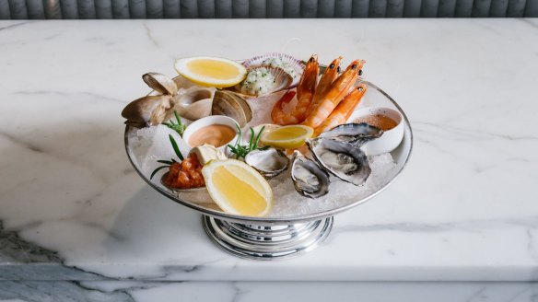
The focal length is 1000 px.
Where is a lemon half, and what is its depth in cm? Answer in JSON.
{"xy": [238, 188], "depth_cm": 94.4}
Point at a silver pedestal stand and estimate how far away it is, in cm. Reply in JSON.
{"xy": [266, 238], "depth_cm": 101.7}
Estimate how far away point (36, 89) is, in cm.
132.3
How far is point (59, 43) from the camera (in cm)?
146.9
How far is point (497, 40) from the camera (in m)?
1.491
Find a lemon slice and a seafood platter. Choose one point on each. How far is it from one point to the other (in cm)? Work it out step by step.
Lemon slice: at (211, 71), depth ≈ 112.5 cm
Seafood platter: at (265, 147), depth ≈ 100.2 cm
Gap across the image ≈ 10.6 cm
Depth gap = 112.5 - 100.2 = 12.3 cm
Total distance = √(gap across the image² + depth gap²) = √(10.6² + 12.3²) = 16.2 cm
